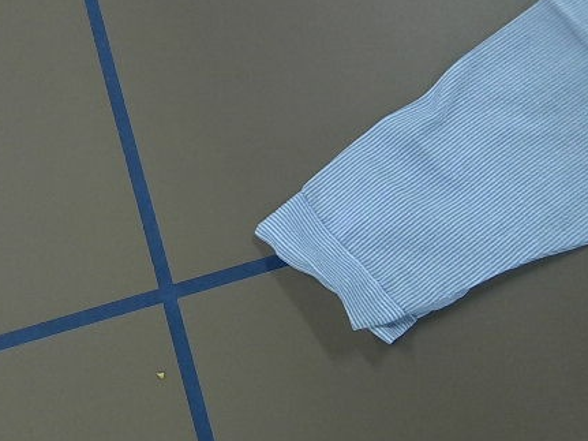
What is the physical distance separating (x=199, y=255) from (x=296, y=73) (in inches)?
5.98

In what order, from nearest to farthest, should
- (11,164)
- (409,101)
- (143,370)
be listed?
1. (143,370)
2. (11,164)
3. (409,101)

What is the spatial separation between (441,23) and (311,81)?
0.108 metres

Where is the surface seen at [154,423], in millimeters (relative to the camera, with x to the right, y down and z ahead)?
(-89, 130, 399)

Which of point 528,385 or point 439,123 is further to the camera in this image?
point 439,123

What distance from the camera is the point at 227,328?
0.417 metres

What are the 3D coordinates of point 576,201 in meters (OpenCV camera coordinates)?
(0.192, -0.013, 0.450)

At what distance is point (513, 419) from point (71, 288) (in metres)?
0.298

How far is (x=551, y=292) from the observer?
1.430 feet

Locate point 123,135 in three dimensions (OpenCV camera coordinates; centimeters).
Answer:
(-12.2, -6.0, 44.5)

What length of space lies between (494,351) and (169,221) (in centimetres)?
23.1

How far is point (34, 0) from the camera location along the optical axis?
0.467 meters

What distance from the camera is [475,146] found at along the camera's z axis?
17.95 inches

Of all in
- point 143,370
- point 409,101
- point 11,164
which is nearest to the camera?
point 143,370

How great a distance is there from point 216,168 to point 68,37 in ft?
0.498

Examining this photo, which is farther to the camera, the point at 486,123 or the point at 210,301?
the point at 486,123

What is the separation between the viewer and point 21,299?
0.413m

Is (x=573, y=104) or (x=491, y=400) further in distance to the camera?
(x=573, y=104)

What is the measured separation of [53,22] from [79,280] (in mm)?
198

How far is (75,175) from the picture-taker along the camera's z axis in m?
0.436

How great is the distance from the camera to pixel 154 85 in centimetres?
45.5

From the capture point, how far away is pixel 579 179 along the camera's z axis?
0.455 metres

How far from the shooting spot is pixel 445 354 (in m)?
0.422
